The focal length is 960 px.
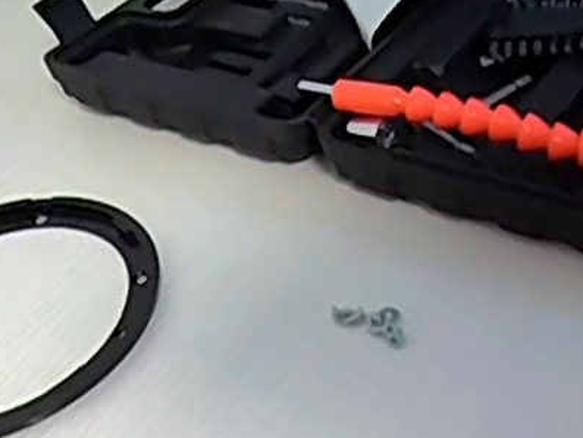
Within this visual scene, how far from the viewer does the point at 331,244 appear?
0.411m

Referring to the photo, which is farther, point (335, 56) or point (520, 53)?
point (335, 56)

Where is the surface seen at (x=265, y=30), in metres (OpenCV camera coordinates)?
(-0.014, -0.104, 0.528)

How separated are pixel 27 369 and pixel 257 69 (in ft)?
0.640

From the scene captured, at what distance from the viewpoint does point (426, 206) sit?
0.416m

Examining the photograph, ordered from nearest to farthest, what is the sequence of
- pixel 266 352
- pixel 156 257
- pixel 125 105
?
pixel 266 352 → pixel 156 257 → pixel 125 105

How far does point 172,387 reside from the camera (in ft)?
1.213

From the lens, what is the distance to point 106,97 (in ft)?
1.653

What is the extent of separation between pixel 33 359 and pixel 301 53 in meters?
0.221

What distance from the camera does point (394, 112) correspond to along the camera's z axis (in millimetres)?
416

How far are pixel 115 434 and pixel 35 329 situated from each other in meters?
0.071

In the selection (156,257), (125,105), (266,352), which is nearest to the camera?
(266,352)

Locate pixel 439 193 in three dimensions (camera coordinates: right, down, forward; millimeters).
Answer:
(63, -11, 400)

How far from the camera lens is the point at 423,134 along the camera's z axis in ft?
1.413

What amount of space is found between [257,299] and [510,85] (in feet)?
0.565

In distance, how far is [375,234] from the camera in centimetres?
41.4

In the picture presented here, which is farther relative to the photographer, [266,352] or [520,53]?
[520,53]

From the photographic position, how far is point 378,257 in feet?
1.321

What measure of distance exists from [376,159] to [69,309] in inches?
5.61

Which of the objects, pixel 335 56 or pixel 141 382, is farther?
pixel 335 56

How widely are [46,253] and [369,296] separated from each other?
0.503 feet

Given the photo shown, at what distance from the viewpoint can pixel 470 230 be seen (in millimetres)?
405

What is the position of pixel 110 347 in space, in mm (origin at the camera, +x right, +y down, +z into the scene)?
(-71, 50, 395)
